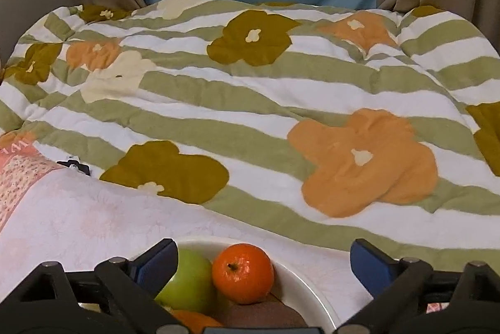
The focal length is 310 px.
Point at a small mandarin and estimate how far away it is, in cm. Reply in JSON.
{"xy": [242, 273], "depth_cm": 17.6}
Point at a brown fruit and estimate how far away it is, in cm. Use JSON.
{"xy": [264, 315], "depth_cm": 17.1}
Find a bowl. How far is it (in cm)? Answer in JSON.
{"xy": [315, 298], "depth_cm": 18.0}
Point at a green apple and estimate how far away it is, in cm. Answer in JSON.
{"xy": [186, 283], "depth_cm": 18.0}
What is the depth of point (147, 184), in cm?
54.8
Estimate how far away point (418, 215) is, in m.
0.446
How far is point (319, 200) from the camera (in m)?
0.488
